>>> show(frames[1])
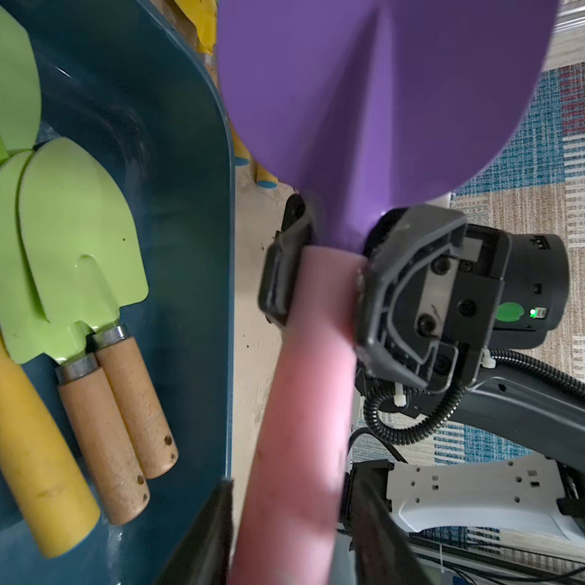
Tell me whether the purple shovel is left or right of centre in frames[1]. right
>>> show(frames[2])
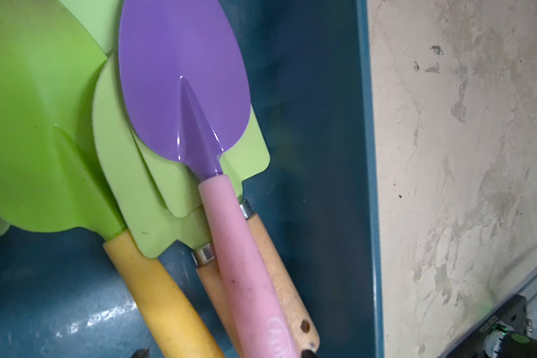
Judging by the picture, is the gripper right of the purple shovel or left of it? right
